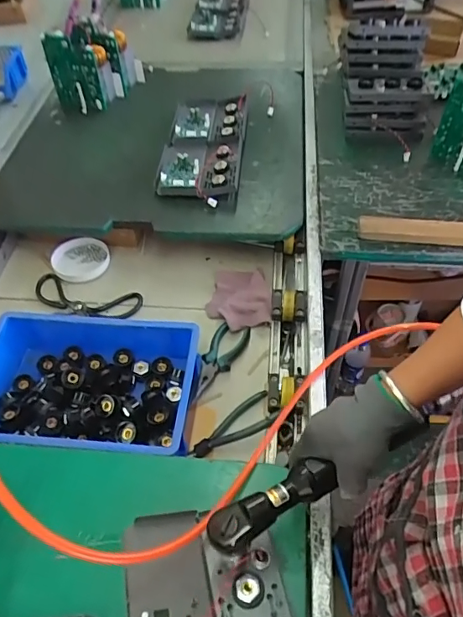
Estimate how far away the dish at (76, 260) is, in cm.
87.7
